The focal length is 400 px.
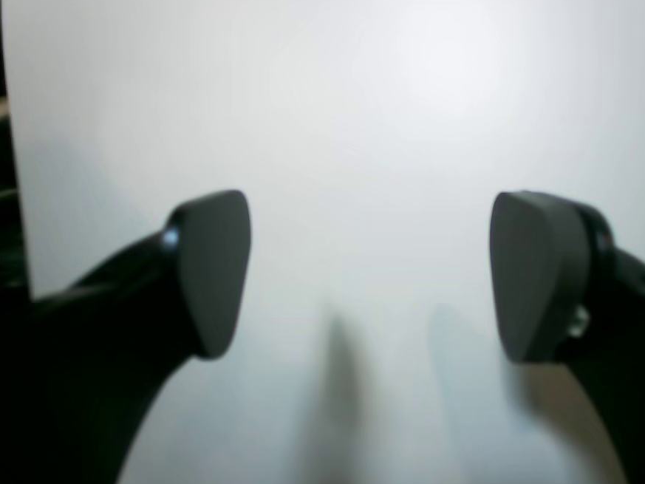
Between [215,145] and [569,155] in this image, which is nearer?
[569,155]

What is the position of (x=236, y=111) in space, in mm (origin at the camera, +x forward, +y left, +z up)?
(216, 44, 68)

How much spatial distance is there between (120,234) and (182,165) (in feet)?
0.19

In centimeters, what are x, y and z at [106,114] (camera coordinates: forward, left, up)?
(25.3, 12.5, 7.5)

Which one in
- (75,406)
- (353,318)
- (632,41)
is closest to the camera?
(75,406)

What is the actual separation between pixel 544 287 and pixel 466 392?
107 mm

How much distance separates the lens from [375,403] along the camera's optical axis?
0.18m

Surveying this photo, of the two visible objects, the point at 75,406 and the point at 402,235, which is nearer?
the point at 75,406

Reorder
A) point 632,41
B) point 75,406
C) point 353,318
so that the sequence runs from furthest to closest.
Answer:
point 353,318 > point 632,41 > point 75,406

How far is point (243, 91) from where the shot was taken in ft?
0.70

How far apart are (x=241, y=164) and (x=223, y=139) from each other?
1.8 cm

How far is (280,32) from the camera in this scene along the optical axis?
0.660 ft

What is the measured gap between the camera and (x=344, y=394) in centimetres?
18.3

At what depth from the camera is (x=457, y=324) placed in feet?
0.52

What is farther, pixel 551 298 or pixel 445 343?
pixel 445 343

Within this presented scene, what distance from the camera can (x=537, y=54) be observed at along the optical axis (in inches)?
5.70

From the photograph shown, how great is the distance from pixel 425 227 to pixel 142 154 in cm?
17.0

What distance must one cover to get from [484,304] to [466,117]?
3.02 inches

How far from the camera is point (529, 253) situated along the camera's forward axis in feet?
0.24

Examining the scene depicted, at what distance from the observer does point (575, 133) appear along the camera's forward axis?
14.0 centimetres

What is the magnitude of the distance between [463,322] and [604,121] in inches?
3.65

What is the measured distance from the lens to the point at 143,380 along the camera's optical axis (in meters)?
0.08

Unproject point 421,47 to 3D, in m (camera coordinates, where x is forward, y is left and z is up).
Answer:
(0.167, -0.042, 0.083)
